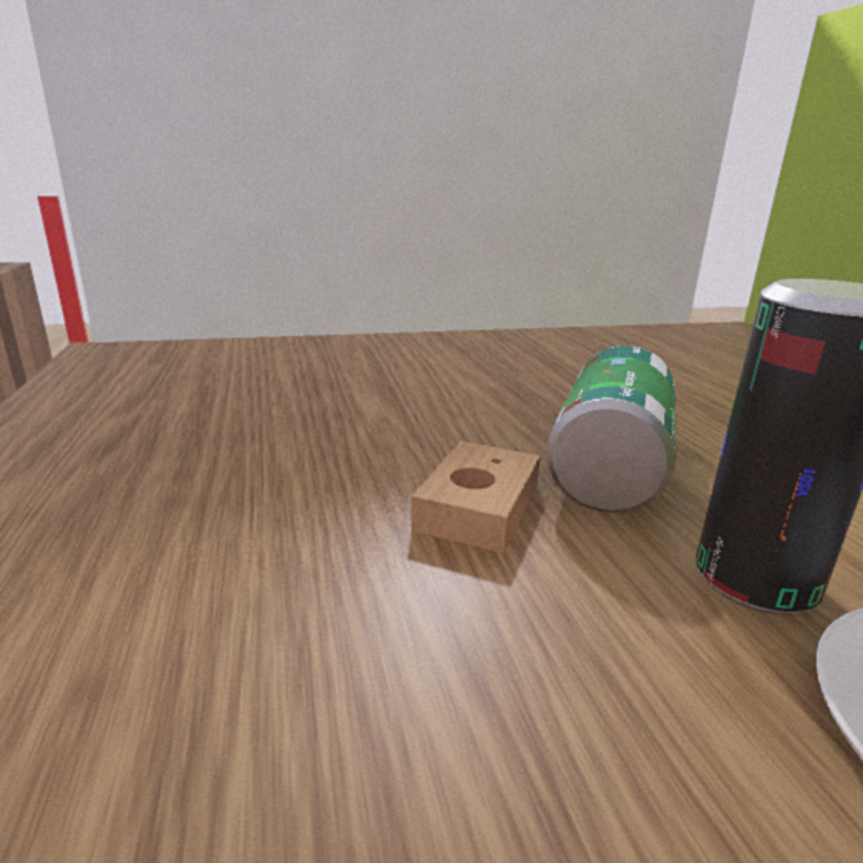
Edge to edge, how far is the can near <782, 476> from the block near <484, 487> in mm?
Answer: roughly 86 mm
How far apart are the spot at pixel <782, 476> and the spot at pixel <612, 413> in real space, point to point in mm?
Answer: roughly 89 mm
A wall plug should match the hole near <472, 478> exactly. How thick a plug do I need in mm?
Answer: roughly 25 mm
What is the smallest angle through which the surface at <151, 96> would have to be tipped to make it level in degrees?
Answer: roughly 90°
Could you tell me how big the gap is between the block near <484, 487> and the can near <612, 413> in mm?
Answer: roughly 7 mm
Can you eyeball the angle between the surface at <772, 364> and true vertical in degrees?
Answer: roughly 0°
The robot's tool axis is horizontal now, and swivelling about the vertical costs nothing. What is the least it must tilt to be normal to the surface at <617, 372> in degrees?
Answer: roughly 82°
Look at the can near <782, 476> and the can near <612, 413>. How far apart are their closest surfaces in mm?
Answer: roughly 28 mm
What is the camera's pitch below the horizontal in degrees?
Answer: roughly 24°
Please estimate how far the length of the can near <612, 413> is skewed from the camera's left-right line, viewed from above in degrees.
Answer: roughly 69°
